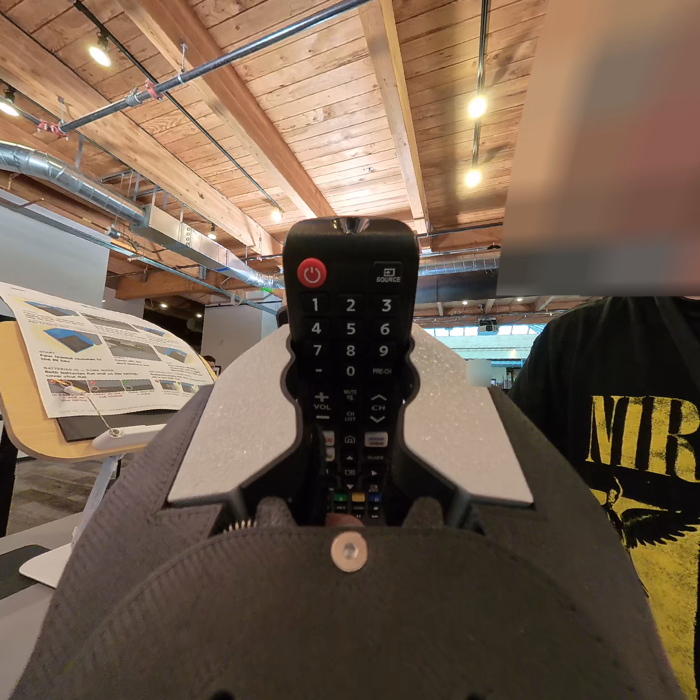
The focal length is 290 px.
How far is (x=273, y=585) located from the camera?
45 millimetres

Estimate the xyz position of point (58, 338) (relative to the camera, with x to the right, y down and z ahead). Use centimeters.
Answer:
(-42.9, -1.7, 43.2)

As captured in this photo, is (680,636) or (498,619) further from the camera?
(680,636)

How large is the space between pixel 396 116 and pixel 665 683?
113.18 inches

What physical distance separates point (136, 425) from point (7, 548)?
25.7cm

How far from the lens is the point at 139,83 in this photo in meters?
2.45

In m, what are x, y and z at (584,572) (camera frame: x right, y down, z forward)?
(0.040, 0.038, 0.050)

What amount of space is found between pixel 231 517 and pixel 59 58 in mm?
3889

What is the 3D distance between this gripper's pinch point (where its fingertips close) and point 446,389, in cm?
6.6

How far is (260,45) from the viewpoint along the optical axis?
1624 millimetres

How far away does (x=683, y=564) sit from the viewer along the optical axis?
23.4cm

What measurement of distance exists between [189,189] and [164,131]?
0.56 m

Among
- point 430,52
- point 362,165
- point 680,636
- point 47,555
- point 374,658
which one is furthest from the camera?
point 362,165

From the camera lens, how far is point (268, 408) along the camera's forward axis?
0.08 meters

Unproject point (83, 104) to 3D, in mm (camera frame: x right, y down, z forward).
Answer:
(-2194, -2023, 2417)

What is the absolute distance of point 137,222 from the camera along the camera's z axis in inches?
124.27

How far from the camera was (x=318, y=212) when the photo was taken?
3643mm

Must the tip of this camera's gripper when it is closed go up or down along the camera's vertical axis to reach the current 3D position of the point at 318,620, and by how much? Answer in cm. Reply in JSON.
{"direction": "down", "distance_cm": 4.9}

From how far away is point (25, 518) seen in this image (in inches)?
82.82

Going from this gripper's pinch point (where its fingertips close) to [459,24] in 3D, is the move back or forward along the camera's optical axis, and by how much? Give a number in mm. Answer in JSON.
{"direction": "forward", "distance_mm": 1832}

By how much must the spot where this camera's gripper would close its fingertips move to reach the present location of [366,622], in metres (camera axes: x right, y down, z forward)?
(0.002, 0.049, -0.101)

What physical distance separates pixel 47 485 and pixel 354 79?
4486 mm

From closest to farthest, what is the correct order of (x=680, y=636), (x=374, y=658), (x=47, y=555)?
(x=374, y=658) < (x=680, y=636) < (x=47, y=555)

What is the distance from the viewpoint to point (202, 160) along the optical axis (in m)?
3.27

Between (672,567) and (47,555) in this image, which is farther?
(47,555)

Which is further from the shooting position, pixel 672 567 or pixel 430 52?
pixel 430 52

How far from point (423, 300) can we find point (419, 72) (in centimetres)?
280.9
